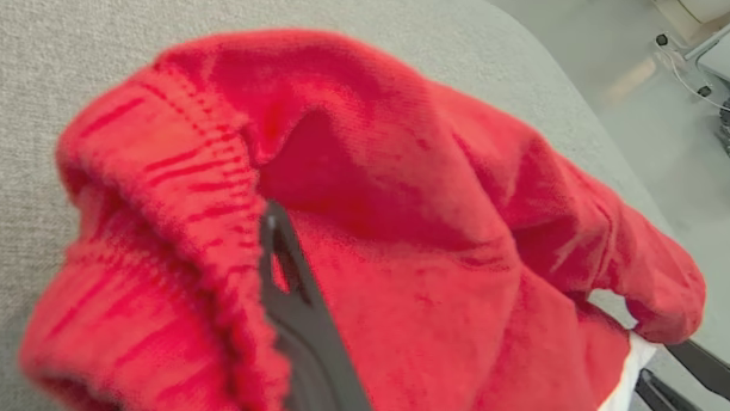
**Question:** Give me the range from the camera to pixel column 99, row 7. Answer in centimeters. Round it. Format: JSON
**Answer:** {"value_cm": 19}

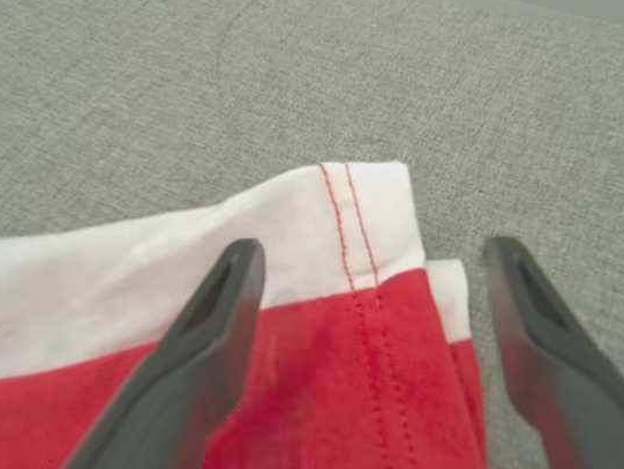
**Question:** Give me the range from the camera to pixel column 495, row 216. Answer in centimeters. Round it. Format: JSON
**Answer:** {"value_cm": 14}

